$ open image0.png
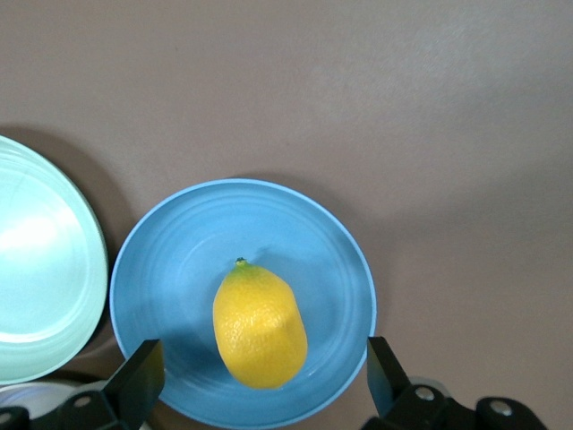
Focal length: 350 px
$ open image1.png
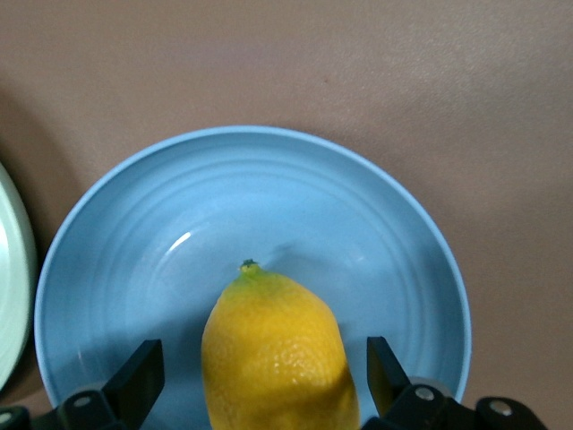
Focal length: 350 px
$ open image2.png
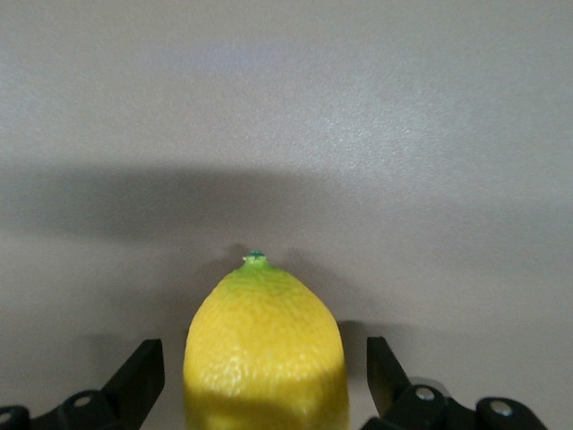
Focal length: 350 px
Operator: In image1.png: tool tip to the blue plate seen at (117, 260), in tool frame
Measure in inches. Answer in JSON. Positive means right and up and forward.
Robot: {"right_in": -2.8, "up_in": 1.5, "forward_in": 0.3}
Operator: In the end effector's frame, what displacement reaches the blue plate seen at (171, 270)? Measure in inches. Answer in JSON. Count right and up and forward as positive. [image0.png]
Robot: {"right_in": -3.1, "up_in": 0.2, "forward_in": 4.2}
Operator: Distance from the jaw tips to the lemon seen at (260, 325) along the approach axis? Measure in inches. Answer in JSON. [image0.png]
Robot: {"estimate_in": 2.1}
